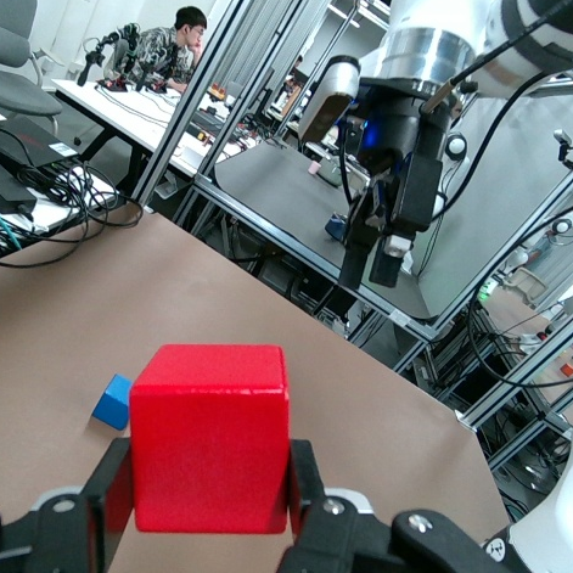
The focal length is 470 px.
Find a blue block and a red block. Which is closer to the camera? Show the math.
Blue block: pixel (110, 409), depth ≈ 67.9 cm
Red block: pixel (209, 405), depth ≈ 14.5 cm
Depths: 14.5 < 67.9
Closer: red block
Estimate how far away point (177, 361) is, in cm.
16.9
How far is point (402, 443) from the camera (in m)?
1.114
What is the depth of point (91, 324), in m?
0.849
